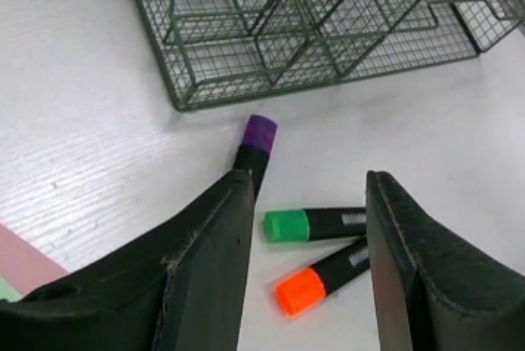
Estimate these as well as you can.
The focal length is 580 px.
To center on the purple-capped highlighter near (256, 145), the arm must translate left.
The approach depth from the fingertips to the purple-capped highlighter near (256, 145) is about 19.9 cm.
